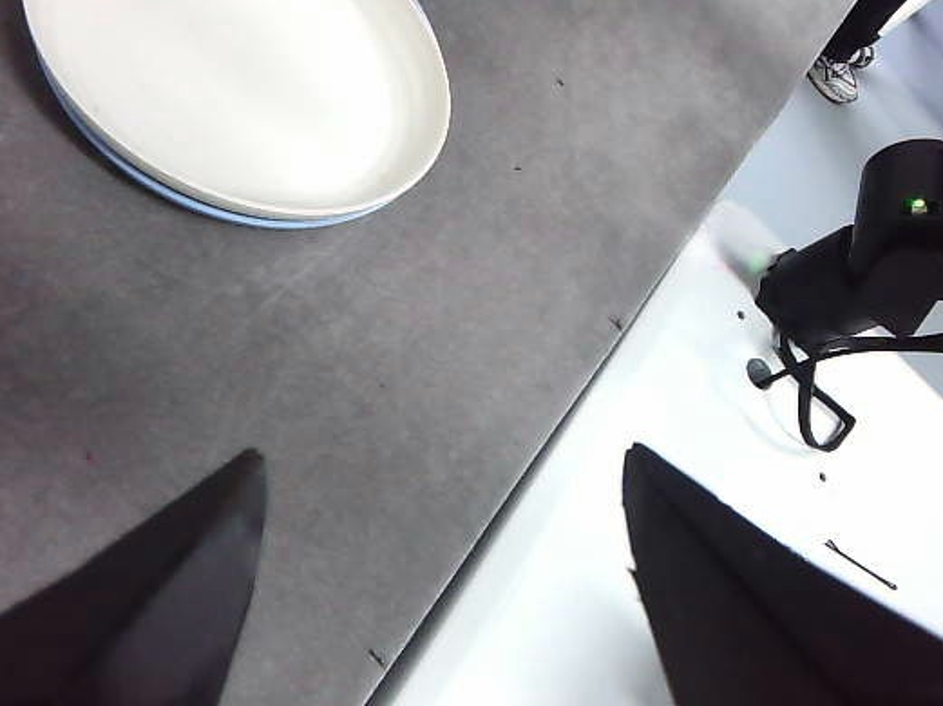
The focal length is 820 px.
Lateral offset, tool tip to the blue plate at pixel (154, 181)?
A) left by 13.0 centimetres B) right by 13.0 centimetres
A) left by 13.0 centimetres
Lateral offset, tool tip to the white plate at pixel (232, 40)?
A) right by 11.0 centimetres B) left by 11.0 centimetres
B) left by 11.0 centimetres
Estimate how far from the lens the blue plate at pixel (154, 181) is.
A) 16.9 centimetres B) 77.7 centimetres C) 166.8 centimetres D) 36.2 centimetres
D) 36.2 centimetres
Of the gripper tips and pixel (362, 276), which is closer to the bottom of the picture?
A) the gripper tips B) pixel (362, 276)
A) the gripper tips
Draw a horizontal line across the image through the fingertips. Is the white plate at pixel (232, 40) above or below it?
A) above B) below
A) above
